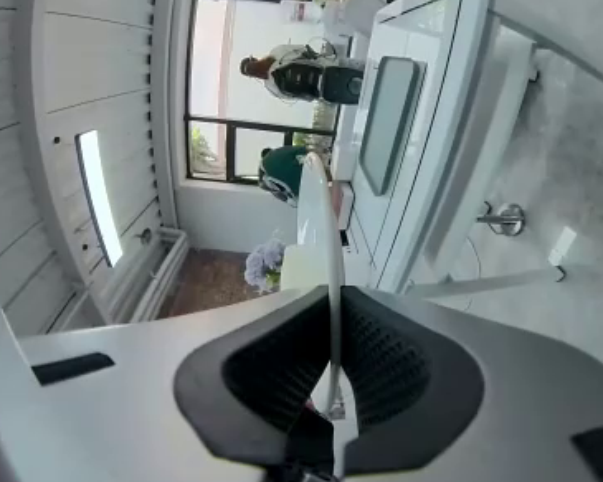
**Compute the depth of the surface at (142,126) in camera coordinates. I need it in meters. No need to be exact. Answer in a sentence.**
From the viewpoint of this photo, the surface at (142,126) is 2.74 meters away.

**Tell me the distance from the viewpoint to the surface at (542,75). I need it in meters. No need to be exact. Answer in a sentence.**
The surface at (542,75) sits 0.61 meters from the camera.

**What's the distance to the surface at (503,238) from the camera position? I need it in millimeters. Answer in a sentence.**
Measured from the camera, the surface at (503,238) is 1002 millimeters away.

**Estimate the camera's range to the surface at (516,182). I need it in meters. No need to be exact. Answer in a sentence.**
In this image, the depth of the surface at (516,182) is roughly 0.89 meters.

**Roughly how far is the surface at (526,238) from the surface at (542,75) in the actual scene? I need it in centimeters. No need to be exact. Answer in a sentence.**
distance from the surface at (526,238) to the surface at (542,75) is roughly 75 centimeters

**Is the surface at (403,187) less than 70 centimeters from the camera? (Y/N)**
Y

